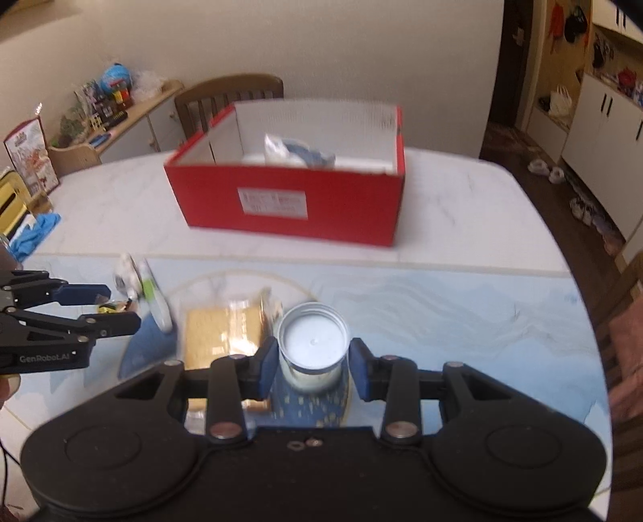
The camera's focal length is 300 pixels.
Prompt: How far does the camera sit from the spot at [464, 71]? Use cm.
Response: ~87.5 cm

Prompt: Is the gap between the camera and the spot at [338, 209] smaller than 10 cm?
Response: No

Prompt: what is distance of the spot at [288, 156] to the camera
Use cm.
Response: ~36.8 cm

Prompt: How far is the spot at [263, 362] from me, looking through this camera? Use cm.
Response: ~10.4 cm

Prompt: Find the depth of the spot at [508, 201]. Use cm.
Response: ~41.2 cm

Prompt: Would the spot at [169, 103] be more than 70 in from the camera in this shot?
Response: No

